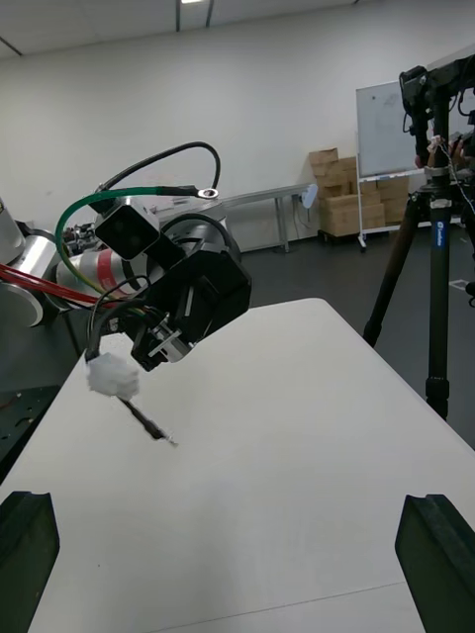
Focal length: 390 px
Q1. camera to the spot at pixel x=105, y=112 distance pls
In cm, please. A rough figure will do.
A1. The camera sees the spot at pixel x=105, y=112 at a depth of 427 cm.

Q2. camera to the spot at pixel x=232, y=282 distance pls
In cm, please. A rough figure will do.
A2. The camera sees the spot at pixel x=232, y=282 at a depth of 31 cm.

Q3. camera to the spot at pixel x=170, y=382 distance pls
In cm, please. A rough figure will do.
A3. The camera sees the spot at pixel x=170, y=382 at a depth of 86 cm.

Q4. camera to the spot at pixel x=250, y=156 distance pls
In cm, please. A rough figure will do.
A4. The camera sees the spot at pixel x=250, y=156 at a depth of 451 cm.

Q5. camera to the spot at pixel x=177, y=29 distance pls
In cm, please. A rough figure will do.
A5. The camera sees the spot at pixel x=177, y=29 at a depth of 396 cm.

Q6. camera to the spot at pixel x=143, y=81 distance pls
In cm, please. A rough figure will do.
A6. The camera sees the spot at pixel x=143, y=81 at a depth of 419 cm.

